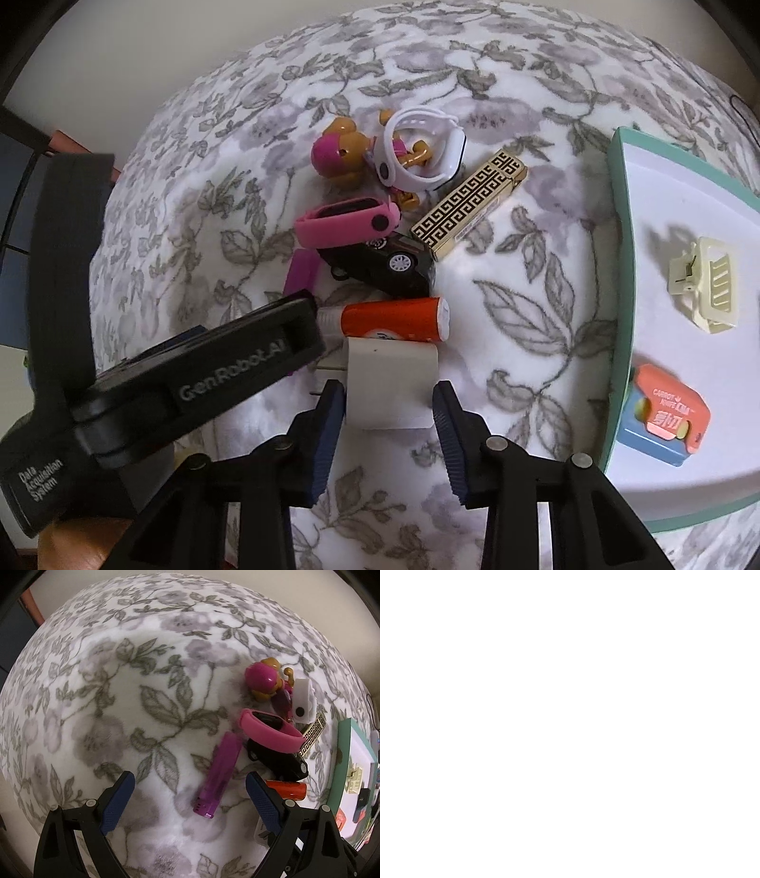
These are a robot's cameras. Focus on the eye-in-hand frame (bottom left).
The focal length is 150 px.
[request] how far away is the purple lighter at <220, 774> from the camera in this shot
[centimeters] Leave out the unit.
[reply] 12.2
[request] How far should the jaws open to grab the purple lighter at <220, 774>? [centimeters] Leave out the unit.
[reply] 2.1
